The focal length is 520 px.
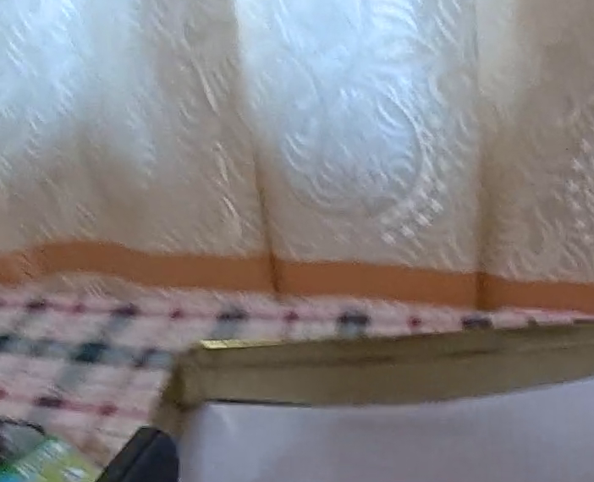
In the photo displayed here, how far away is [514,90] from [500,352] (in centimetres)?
16.9

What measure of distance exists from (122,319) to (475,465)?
263 mm

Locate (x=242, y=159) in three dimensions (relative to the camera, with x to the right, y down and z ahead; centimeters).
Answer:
(-3.7, -5.4, 34.2)

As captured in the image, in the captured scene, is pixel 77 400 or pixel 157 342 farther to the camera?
pixel 157 342

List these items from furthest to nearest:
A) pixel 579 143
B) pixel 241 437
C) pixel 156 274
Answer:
pixel 156 274, pixel 579 143, pixel 241 437

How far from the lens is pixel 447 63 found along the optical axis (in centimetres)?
28.8

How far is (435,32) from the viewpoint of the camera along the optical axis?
280mm

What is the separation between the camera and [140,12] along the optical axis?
1.001ft

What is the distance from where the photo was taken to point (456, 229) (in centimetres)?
33.5

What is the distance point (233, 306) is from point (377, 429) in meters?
0.167

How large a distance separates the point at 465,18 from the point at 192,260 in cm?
24.9

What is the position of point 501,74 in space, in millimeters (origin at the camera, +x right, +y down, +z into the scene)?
(126, -109, 301)

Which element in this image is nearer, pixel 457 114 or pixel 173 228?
pixel 457 114

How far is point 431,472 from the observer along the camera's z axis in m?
0.203

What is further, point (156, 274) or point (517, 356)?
point (156, 274)

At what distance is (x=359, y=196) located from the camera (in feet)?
1.113

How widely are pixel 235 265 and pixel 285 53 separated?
0.502 feet

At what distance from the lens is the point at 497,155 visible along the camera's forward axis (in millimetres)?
320

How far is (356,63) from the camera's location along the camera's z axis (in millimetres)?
301

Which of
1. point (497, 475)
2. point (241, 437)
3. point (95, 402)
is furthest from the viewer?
point (95, 402)

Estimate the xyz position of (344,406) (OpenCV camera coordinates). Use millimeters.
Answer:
(22, 81, 245)

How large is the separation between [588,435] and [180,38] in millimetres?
324

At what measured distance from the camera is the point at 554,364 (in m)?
0.249
